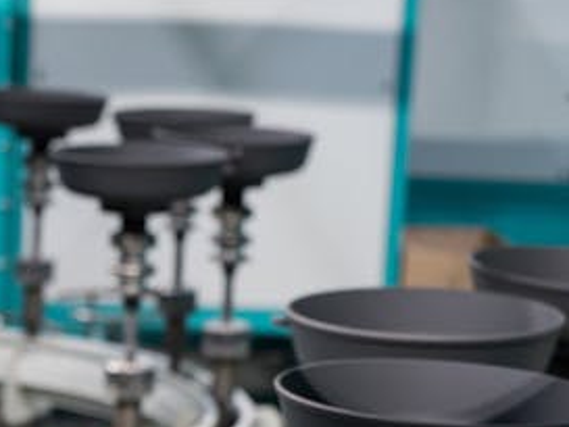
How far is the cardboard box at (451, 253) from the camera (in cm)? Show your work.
Edges: (403, 242), (500, 243)
Real span ≈ 22.9 cm
Apparent span = sqrt((500 - 403)^2 + (243 - 242)^2) = 97 px
Focal length ≈ 2060 px
Distance from the camera = focal length * real span / apparent span = 2060 * 22.9 / 97 = 486.3 cm
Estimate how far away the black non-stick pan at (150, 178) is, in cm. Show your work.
Edges: (59, 178), (221, 178)
Real span ≈ 23.6 cm
Apparent span = 221 - 59 = 162 px
Distance from the camera = focal length * real span / apparent span = 2060 * 23.6 / 162 = 300.1 cm
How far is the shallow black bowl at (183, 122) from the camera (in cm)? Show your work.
Edges: (116, 125), (252, 117)
Real span ≈ 24.2 cm
Apparent span = sqrt((252 - 116)^2 + (125 - 117)^2) = 136 px
Distance from the camera = focal length * real span / apparent span = 2060 * 24.2 / 136 = 366.6 cm
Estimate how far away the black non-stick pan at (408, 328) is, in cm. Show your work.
Edges: (285, 321), (562, 329)
Real span ≈ 28.6 cm
Apparent span = sqrt((562 - 285)^2 + (329 - 321)^2) = 277 px
Distance from the camera = focal length * real span / apparent span = 2060 * 28.6 / 277 = 212.7 cm
